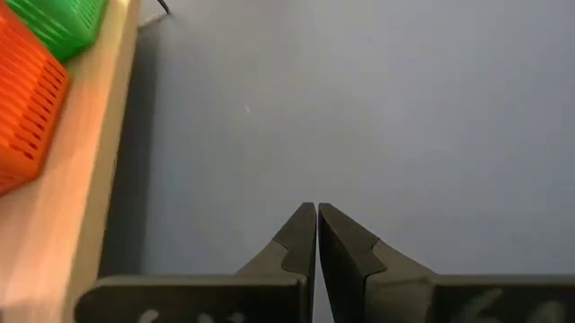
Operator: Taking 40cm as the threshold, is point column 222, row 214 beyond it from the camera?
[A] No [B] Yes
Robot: [A]
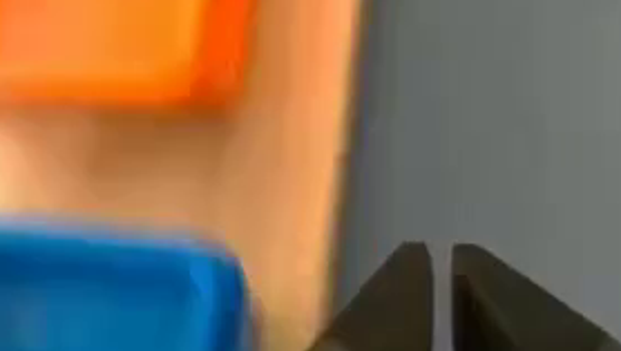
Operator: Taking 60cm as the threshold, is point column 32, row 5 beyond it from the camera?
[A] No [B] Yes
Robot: [A]
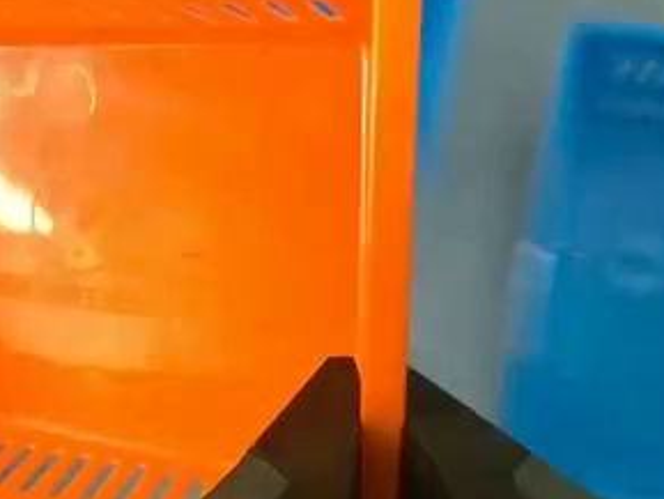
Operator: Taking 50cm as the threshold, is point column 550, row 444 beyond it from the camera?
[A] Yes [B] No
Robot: [B]
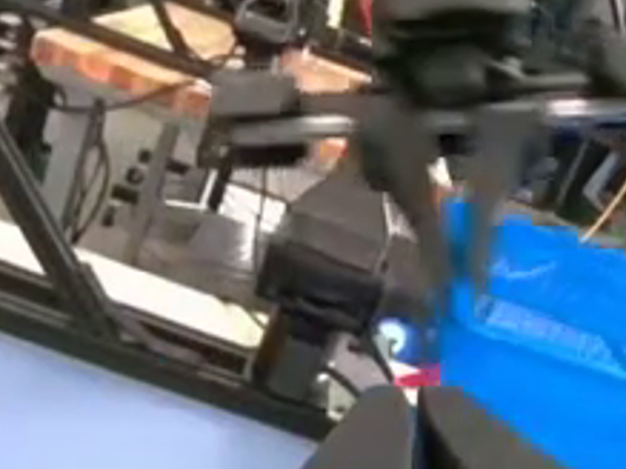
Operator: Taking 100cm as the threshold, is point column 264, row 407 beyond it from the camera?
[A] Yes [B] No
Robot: [B]
